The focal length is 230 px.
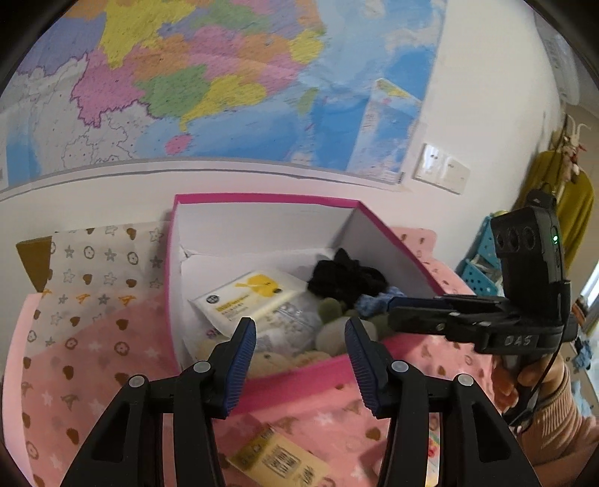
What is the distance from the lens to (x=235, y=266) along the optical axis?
304mm

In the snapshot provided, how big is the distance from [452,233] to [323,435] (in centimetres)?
67.1

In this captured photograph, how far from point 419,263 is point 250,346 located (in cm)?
23.3

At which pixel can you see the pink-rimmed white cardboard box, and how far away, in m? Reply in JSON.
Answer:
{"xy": [262, 202], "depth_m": 0.289}

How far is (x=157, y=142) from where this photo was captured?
213 millimetres

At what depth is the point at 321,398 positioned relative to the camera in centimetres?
19.9

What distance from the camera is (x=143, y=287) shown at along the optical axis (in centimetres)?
25.0

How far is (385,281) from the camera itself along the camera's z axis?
301mm

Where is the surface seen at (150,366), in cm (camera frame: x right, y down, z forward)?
(-14.6, 10.1, 17.4)

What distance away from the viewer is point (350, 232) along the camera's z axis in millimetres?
368

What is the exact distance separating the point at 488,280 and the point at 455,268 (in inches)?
6.13

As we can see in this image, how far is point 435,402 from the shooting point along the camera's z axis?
0.198 ft

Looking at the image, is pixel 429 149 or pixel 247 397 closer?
pixel 247 397

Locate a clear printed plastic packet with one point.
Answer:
(285, 318)

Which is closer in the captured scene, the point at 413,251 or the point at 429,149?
the point at 429,149

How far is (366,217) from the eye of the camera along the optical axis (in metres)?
0.335

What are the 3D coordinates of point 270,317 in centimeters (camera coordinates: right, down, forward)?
(-3.1, 5.9, 24.1)

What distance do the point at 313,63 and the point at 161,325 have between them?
0.366 meters

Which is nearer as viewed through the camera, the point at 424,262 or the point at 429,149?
the point at 429,149
